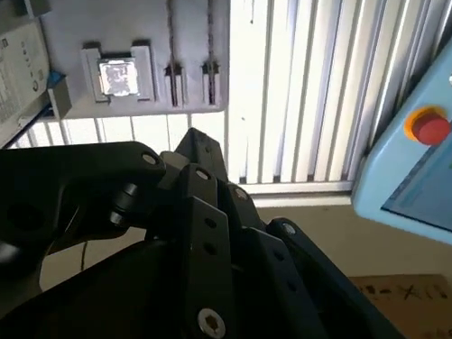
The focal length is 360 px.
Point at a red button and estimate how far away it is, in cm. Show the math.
Pixel: (431, 129)
Endpoints: (419, 117), (442, 140)
Apparent size = sqrt((442 - 419)^2 + (140 - 117)^2) = 33 px
True size ≈ 3.1 cm
Depth = focal length * true size / apparent size = 360 * 3.1 / 33 = 33.8 cm
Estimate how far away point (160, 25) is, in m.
0.327
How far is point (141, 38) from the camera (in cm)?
33.3
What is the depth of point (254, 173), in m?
0.419
